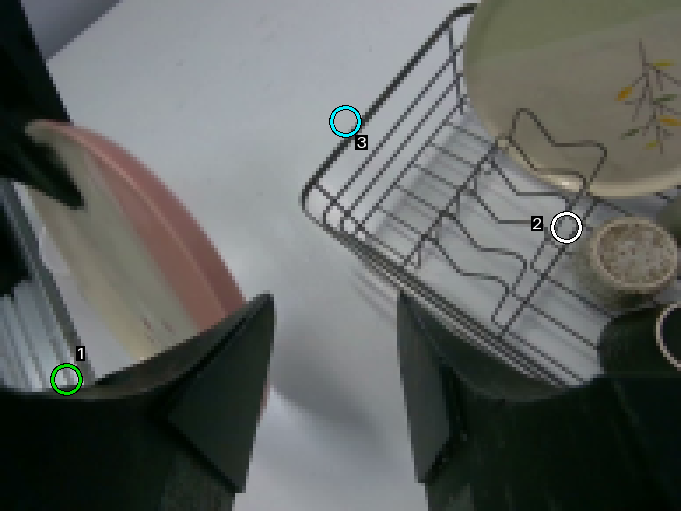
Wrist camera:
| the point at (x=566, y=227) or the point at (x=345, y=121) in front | the point at (x=566, y=227) |
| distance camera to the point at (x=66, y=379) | 48.4 centimetres |
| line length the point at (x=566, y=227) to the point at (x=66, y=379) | 57.2 centimetres |
